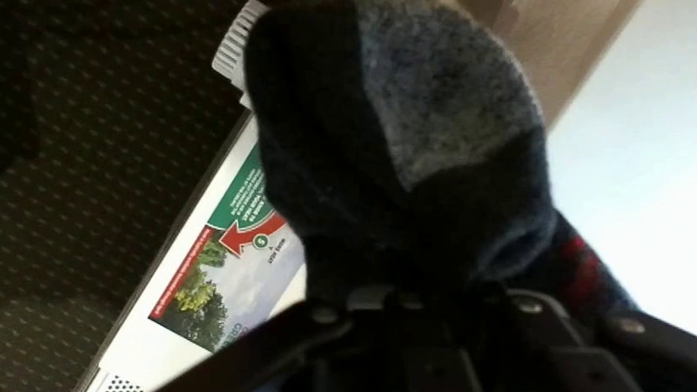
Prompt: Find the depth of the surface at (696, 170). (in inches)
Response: 11.7

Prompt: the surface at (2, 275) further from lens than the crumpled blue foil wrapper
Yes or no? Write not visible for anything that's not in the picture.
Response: not visible

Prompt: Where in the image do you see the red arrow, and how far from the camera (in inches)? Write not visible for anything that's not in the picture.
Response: (234, 241), 17.4 in

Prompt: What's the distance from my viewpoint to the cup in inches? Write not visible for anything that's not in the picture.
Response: not visible

